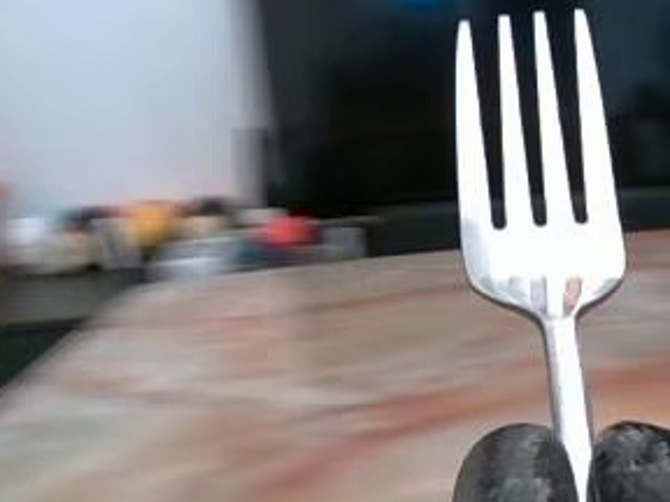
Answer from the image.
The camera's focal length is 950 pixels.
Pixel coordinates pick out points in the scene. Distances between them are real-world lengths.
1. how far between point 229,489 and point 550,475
15.1 inches.
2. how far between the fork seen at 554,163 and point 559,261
0.8 inches.
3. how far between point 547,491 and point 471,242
2.3 inches.
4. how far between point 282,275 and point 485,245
30.6 inches.
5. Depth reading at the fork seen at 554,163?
5.6 inches.
